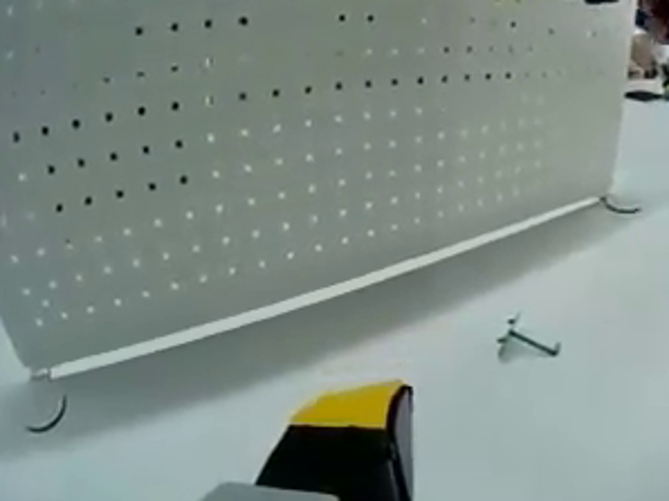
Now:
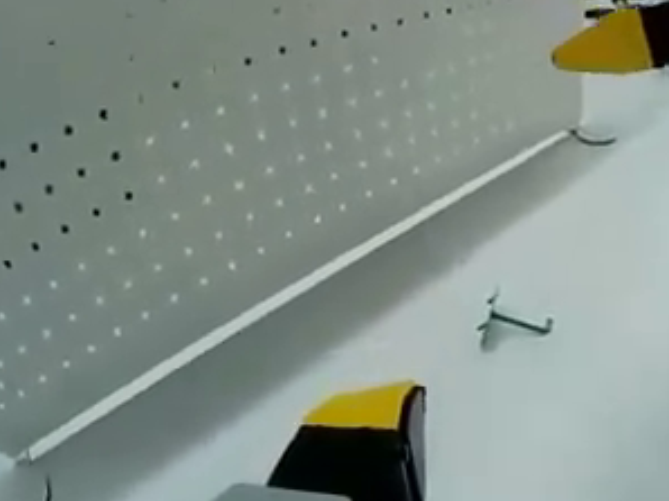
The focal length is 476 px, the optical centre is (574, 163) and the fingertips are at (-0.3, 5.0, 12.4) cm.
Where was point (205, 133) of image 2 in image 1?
[260, 144]
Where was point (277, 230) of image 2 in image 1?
[308, 241]
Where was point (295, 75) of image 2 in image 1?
[348, 110]
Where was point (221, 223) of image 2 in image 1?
[259, 224]
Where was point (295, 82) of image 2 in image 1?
[347, 116]
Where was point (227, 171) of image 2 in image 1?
[274, 181]
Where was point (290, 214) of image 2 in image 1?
[323, 230]
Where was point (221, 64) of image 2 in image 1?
[283, 87]
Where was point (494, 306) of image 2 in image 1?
[513, 325]
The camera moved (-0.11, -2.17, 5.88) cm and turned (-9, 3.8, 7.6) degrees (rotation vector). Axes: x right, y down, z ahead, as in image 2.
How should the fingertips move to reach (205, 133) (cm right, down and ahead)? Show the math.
In image 1: (260, 144)
Lens distortion: too large to triangulate
Estimated depth ≈ 22.8 cm
Right of the camera ≈ -22.8 cm
Down from the camera ≈ -1.9 cm
Offset = (right, down, depth) - fingertips = (-22.8, -1.9, 22.8) - (-0.3, 5.0, 12.4) = (-22.5, -6.9, 10.4) cm
Is that point where the fingertips would close? no
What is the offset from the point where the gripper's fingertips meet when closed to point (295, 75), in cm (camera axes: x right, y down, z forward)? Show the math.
In image 1: (348, 110)
Lens distortion: too large to triangulate
Estimated depth ≈ 27.6 cm
Right of the camera ≈ -18.7 cm
Down from the camera ≈ -5.9 cm
Offset = (right, down, depth) - fingertips = (-18.7, -5.9, 27.6) - (-0.3, 5.0, 12.4) = (-18.4, -10.9, 15.2) cm
Is that point where the fingertips would close? no
